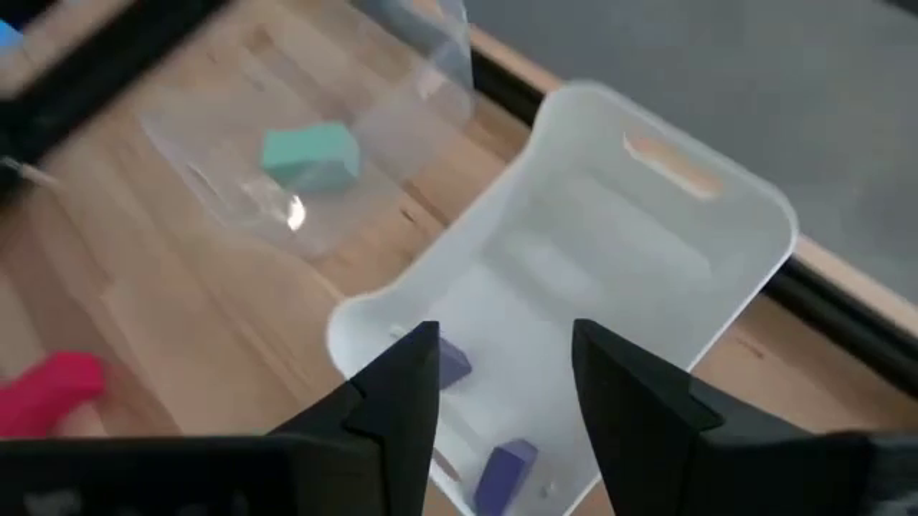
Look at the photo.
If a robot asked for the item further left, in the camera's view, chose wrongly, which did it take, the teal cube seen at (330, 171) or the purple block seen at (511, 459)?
the purple block
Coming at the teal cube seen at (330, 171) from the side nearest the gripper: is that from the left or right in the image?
right
